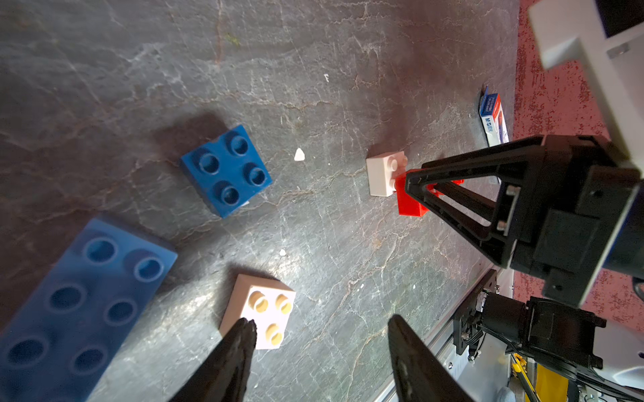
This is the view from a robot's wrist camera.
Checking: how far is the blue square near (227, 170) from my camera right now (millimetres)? 108 millimetres
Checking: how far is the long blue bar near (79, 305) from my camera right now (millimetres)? 76 millimetres
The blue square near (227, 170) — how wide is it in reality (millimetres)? 33 millimetres
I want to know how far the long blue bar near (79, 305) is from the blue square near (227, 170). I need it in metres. 0.067 metres
